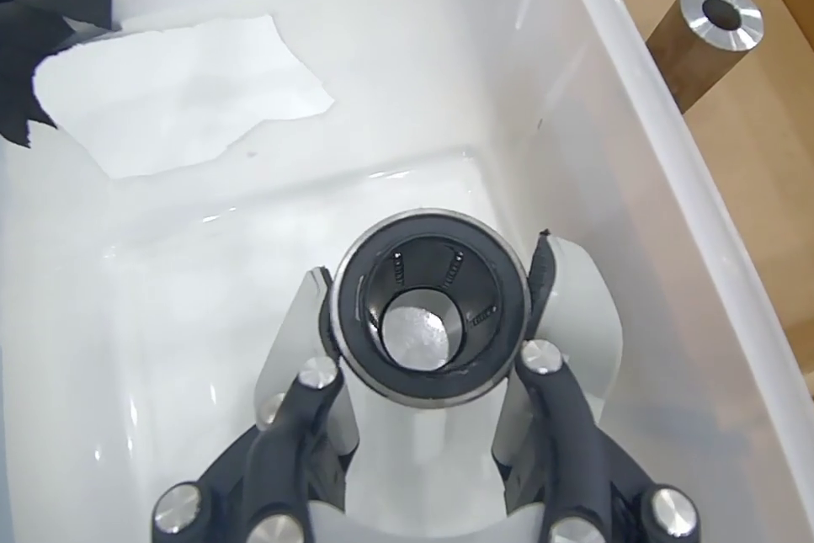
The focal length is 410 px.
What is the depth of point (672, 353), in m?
0.098
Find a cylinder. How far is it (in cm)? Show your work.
Location: (714, 25)
Edges: (671, 6), (729, 69)
Size in pixels = sqrt((729 - 671)^2 + (69 - 6)^2) = 86 px
Real size ≈ 3.5 cm
Depth = focal length * real size / size in pixels = 410 * 3.5 / 86 = 16.7 cm
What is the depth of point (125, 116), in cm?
11.4
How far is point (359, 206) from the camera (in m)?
0.181
